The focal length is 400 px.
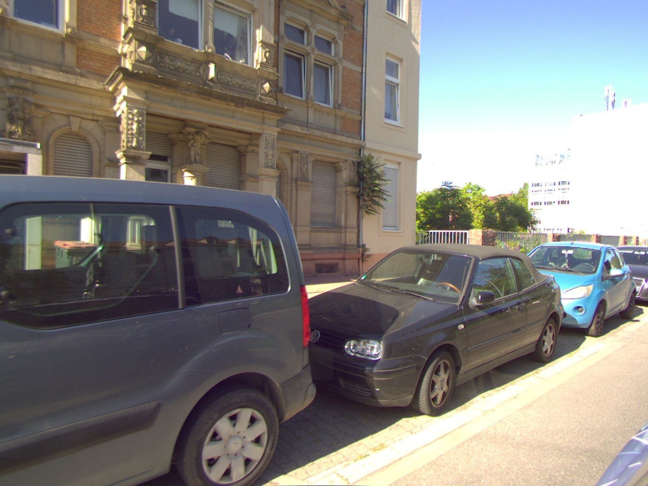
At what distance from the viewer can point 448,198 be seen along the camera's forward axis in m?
35.9

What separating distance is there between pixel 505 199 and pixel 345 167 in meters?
27.3

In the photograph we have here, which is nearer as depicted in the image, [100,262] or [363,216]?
[100,262]

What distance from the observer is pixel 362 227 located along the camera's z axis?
1357 cm

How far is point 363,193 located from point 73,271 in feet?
38.9

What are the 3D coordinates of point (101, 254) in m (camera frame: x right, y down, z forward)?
(-1.08, 0.05, 1.95)

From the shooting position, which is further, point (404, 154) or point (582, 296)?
point (404, 154)

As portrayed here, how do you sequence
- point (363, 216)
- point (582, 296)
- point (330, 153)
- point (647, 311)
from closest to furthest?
1. point (582, 296)
2. point (647, 311)
3. point (330, 153)
4. point (363, 216)

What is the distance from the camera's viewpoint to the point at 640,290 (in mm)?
8415

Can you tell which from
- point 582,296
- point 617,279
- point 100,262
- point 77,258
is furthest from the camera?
point 617,279

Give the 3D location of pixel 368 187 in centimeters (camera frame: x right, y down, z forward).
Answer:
(150, -180, 1351)

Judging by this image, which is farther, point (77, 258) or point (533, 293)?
point (533, 293)

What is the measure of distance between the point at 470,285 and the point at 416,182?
1172 centimetres

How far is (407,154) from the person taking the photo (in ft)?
48.5

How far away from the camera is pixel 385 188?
47.4 ft

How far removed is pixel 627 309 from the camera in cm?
807

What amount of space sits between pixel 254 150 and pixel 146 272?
31.0 feet

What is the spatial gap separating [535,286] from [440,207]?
105 feet

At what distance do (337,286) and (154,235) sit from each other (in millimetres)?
2865

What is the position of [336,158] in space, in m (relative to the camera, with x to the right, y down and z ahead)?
(0.41, -2.63, 12.93)

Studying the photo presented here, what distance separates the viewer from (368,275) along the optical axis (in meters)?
4.89

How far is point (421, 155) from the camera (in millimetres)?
15219

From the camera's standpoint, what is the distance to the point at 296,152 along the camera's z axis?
1187 centimetres
